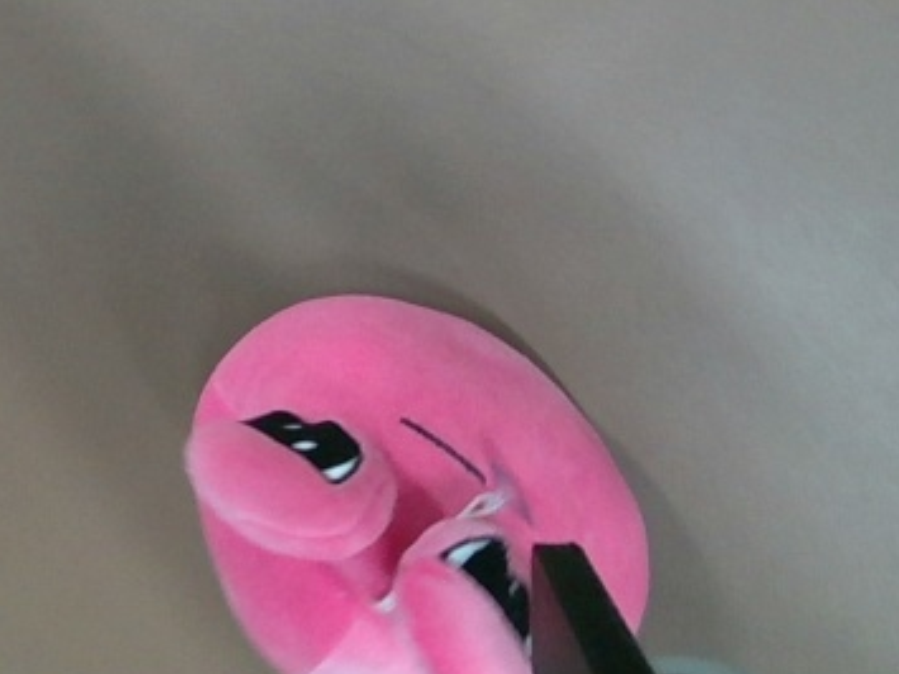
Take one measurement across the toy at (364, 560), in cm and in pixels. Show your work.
Physical size ~ 14.8 cm
Edge pixels: (266, 662), (545, 375)
Apparent size = sqrt((545 - 266)**2 + (662 - 375)**2) = 400 px
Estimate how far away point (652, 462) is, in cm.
41.9
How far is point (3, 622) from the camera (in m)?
0.531
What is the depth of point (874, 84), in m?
0.396
